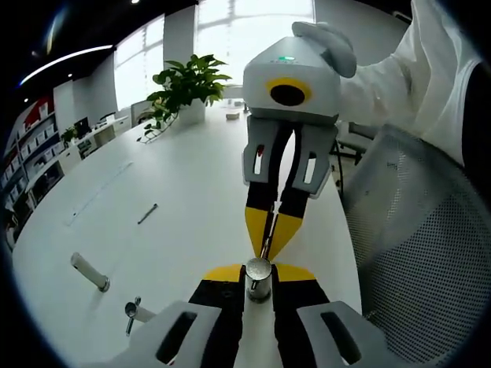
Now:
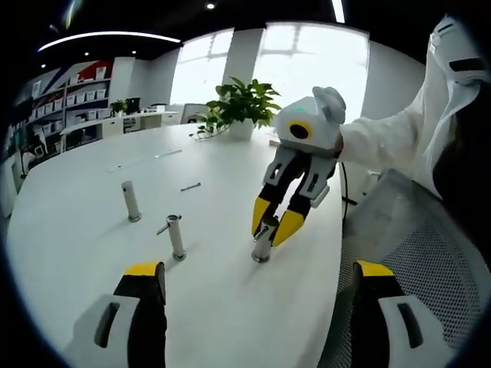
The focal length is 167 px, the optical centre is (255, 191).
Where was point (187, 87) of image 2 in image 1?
[131, 88]
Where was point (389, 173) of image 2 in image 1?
[384, 129]
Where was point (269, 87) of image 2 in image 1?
[211, 58]
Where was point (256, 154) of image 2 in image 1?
[215, 135]
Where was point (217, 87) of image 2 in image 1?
[154, 77]
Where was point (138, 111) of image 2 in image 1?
[90, 130]
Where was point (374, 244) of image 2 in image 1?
[389, 223]
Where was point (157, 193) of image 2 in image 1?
[117, 235]
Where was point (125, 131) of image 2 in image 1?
[84, 156]
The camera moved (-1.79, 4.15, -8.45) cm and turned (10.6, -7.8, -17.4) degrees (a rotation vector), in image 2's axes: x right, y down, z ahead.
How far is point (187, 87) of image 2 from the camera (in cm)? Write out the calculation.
In image 1: (131, 88)
Lens distortion: too large to triangulate
Depth ≈ 306.4 cm
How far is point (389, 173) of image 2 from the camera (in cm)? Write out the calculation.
In image 1: (384, 129)
Lens distortion: too large to triangulate
Depth ≈ 26.5 cm
